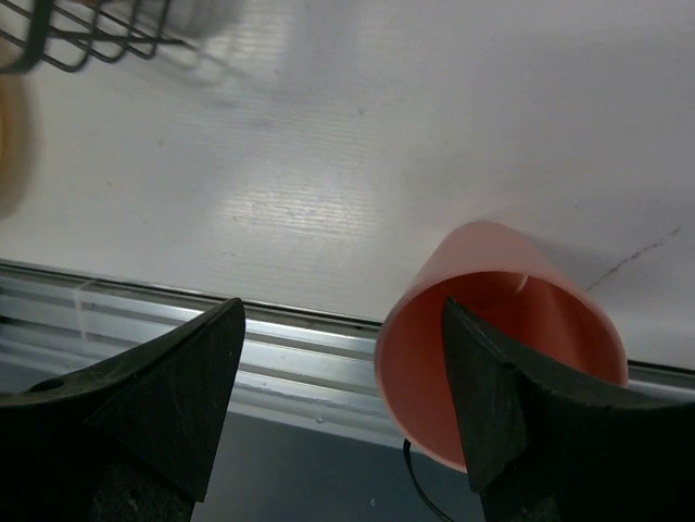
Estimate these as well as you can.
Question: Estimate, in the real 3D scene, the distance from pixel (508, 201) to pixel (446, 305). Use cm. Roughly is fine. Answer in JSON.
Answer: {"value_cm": 14}

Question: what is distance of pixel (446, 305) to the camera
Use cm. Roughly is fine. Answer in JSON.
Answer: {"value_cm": 14}

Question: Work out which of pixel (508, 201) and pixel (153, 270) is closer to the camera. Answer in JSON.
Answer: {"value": "pixel (508, 201)"}

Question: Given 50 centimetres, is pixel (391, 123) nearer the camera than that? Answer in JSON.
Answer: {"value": true}

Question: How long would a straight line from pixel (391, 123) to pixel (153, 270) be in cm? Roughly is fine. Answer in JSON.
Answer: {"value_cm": 22}

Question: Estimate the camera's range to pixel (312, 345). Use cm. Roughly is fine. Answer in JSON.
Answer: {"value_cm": 32}

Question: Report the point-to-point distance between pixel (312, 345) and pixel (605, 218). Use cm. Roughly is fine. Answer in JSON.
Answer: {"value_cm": 21}

